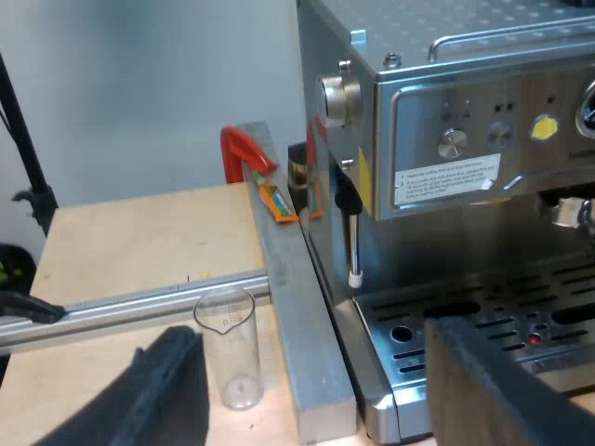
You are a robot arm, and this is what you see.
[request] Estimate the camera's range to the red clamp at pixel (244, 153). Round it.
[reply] 0.79m, roughly.
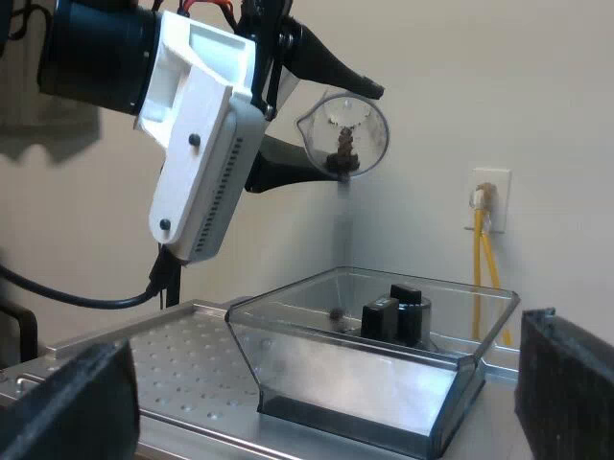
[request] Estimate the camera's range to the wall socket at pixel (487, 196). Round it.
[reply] 1.11m, roughly.
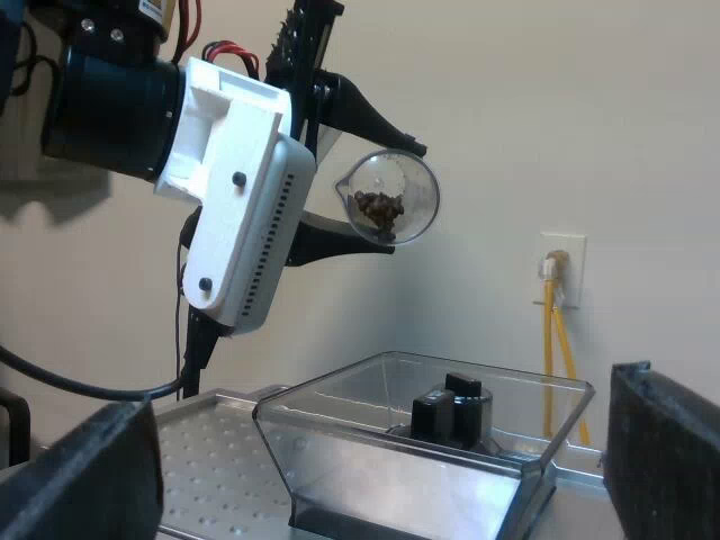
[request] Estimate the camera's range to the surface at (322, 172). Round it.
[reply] 1.31m, roughly.
